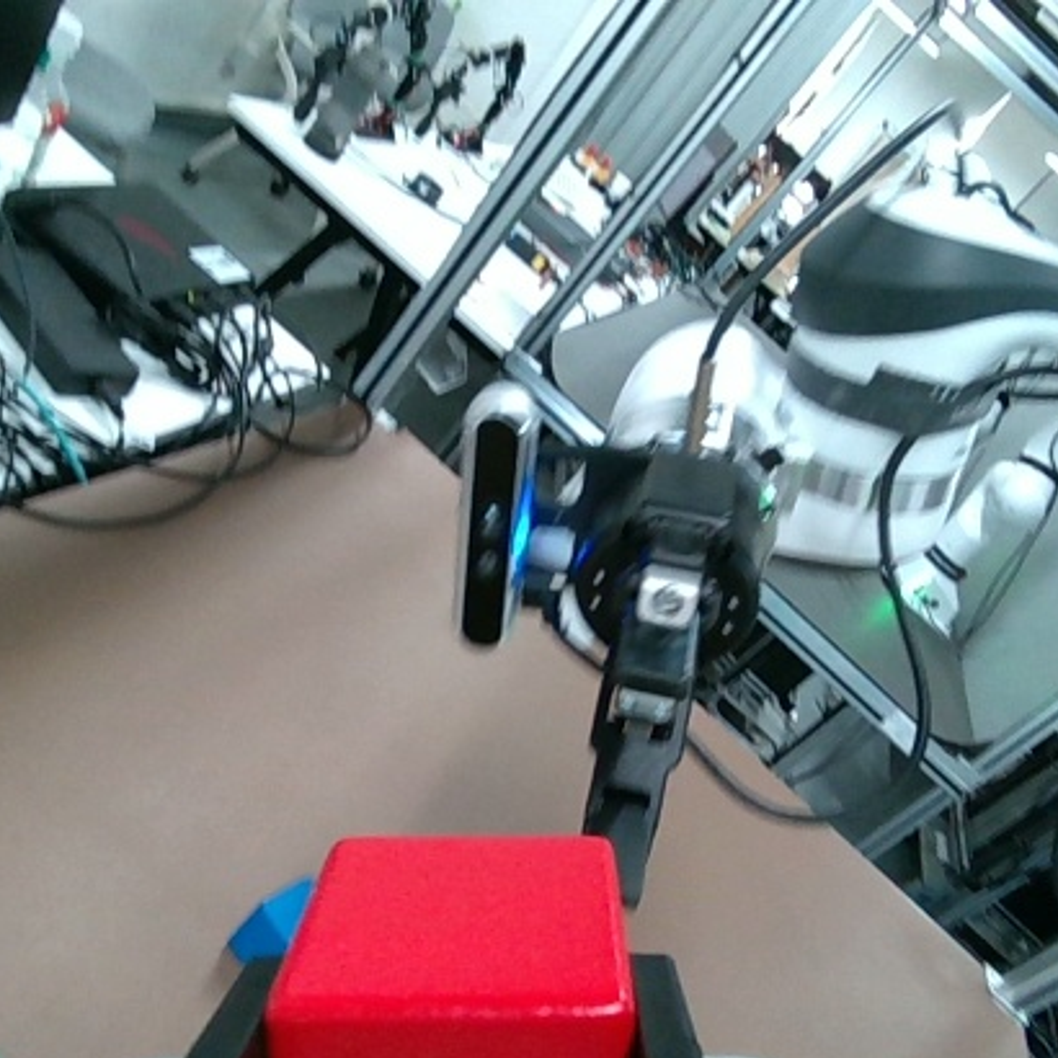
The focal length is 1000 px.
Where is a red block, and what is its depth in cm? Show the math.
Position in the image: (450, 1020)
Edges: (269, 1038), (633, 1038)
Apparent span = 633 − 269 = 364 px
Real span ≈ 4.8 cm
Depth = focal length × real span / apparent span = 1000 × 4.8 / 364 = 13.2 cm
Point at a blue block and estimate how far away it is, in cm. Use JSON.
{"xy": [267, 930], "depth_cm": 65.4}
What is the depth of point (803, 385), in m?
0.496
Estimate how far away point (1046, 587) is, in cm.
209.2
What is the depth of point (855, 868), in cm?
134.0
